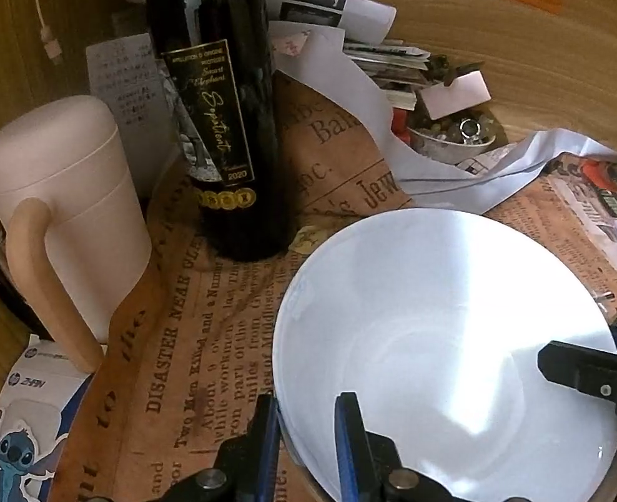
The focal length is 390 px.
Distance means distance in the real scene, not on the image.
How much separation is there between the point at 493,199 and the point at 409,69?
14.3 cm

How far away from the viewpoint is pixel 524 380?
149mm

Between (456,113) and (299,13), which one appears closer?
(299,13)

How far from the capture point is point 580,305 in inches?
5.31

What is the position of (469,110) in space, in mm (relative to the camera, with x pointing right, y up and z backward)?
(173, 157, -371)

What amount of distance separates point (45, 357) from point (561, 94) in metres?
0.595

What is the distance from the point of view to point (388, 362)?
0.161 meters

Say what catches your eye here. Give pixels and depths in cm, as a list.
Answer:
- printed cloth (210, 341): 23.0 cm
- beige dish (603, 497): 8.3 cm
- white bowl (434, 341): 16.5 cm
- bottle (216, 91): 20.0 cm
- mug (72, 204): 16.0 cm

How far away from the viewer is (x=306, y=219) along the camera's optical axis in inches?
12.20

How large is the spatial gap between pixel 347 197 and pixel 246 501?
0.249m

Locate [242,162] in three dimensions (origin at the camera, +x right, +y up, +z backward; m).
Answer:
(-0.041, 0.056, -0.234)

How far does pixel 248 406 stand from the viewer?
0.602ft

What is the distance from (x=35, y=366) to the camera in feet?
0.601

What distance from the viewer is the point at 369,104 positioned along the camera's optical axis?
0.296 m

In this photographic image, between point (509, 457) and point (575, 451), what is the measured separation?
3.1cm

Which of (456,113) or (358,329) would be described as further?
(456,113)

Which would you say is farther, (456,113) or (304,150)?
(456,113)

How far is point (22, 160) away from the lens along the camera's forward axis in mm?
138
